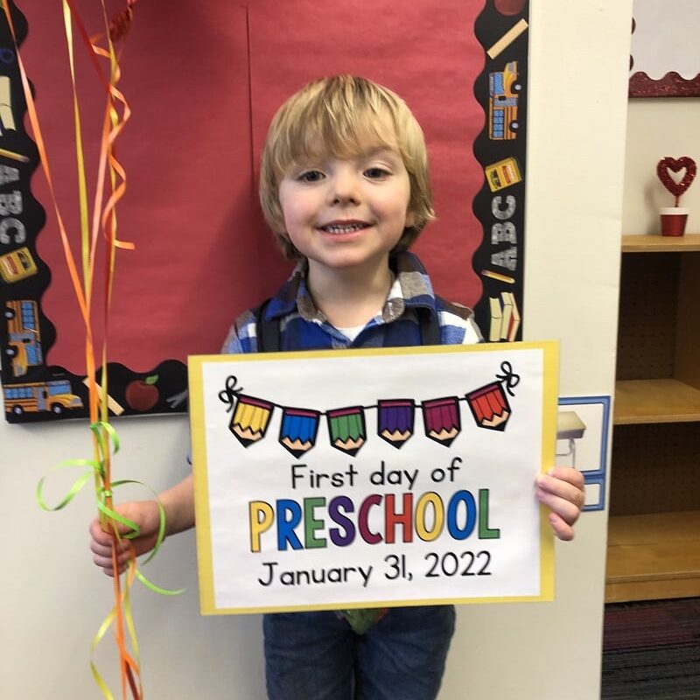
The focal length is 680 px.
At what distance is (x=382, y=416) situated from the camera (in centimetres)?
70

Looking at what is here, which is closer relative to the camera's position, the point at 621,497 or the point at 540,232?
the point at 540,232

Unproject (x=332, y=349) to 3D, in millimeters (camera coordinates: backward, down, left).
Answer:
(-741, 0, 19)

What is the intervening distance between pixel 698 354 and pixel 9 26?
176 cm

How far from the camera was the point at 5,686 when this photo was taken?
1.00 metres

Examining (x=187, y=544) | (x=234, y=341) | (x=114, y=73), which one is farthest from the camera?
(x=187, y=544)

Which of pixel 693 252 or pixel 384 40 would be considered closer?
pixel 384 40

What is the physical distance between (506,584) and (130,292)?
595 millimetres

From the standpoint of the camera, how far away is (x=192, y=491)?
79cm

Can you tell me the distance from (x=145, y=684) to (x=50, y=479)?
36 centimetres

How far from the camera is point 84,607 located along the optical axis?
994 millimetres

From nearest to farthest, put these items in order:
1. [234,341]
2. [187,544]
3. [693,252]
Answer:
[234,341] < [187,544] < [693,252]

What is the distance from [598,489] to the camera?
3.52ft

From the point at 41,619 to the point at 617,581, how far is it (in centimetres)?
141

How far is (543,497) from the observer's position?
71 centimetres

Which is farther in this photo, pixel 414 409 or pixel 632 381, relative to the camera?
pixel 632 381

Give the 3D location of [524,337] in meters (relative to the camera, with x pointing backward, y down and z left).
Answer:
(-1.01, -0.02, -0.26)

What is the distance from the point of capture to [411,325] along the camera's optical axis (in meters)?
0.81

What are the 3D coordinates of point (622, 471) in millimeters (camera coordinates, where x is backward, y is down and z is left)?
(-2010, 359, -807)

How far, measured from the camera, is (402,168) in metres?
0.76

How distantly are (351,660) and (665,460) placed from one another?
146 centimetres

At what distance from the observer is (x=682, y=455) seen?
2.01 metres

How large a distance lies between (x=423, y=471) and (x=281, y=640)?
0.33 metres
